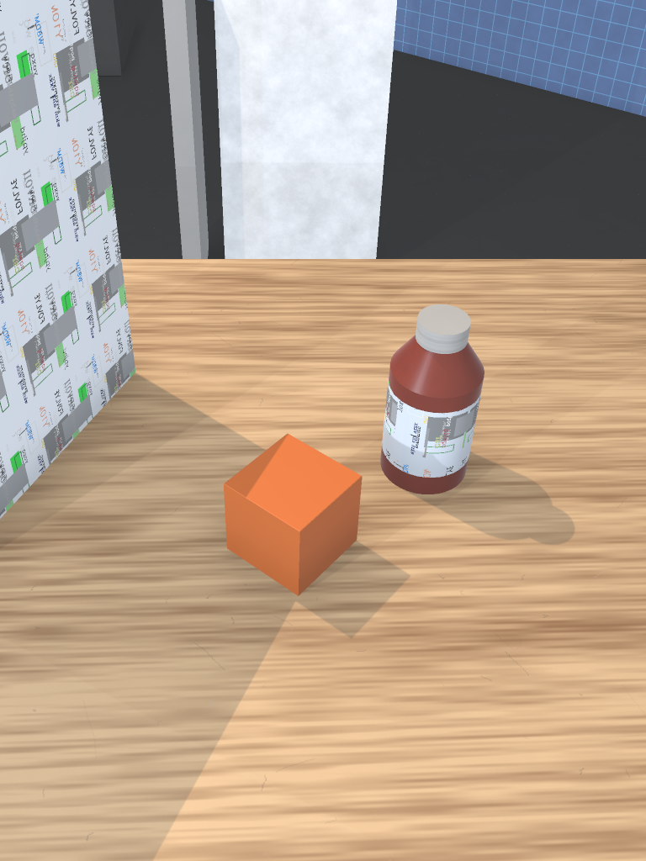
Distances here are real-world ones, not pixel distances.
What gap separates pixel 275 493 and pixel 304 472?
0.022 m

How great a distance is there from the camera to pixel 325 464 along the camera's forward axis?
525 millimetres

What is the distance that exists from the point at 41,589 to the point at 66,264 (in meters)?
0.187

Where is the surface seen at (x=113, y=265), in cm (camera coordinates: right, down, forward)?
(-13.3, -10.5, 59.6)

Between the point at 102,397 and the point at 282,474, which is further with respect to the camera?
the point at 102,397

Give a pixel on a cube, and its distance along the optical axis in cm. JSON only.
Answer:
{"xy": [292, 512], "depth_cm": 49.7}

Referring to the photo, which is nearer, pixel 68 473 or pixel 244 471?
pixel 244 471

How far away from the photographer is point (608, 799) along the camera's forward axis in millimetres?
441

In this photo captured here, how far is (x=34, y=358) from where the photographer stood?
54.4cm

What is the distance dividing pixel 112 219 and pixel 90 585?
224 millimetres

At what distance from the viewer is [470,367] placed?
538 millimetres

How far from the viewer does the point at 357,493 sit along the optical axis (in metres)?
0.524

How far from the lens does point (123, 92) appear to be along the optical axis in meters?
3.051

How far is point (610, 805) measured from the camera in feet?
1.440

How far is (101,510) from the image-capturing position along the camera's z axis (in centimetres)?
56.6

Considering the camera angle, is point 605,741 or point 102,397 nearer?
point 605,741

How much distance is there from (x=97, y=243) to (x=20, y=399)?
0.107 metres

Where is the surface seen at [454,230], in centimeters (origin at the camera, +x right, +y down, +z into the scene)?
(34.5, -52.4, 246.7)
